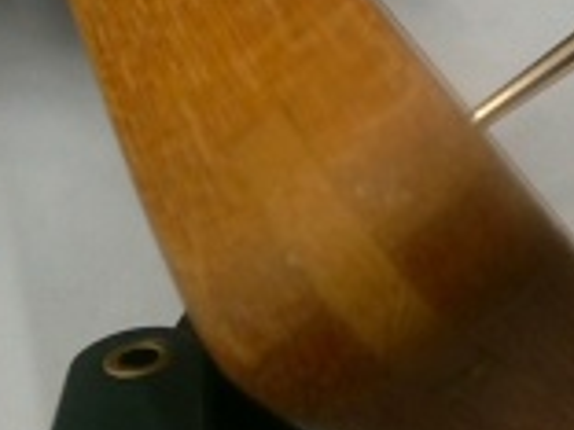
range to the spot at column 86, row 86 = 0.245 metres
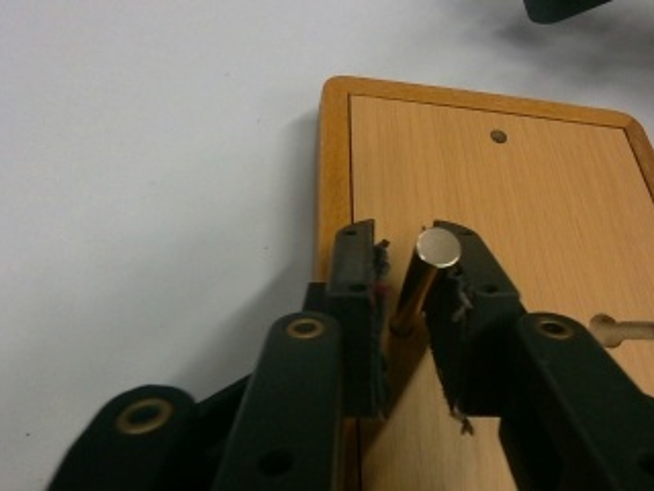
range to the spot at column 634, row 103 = 0.193 metres
